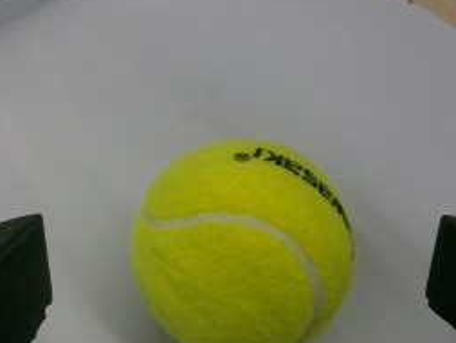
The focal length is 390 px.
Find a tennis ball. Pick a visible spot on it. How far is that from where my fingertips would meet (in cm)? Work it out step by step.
Where the fingertips would meet: pixel (235, 226), depth ~ 11.2 cm
Tennis ball: pixel (244, 248), depth ~ 9.0 cm
Ahead = object depth - fingertip depth = 9.0 - 11.2 = -2.2 cm
Right of the fingertips ~ 0.0 cm
Down from the fingertips ~ 0.4 cm
Straight-line distance = sqrt(ahead**2 + right**2 + down**2) = sqrt((-2.2)**2 + 0.0**2 + 0.4**2) = 2.2 cm
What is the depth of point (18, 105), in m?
0.18
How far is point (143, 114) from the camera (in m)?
0.18
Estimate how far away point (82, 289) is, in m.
0.15
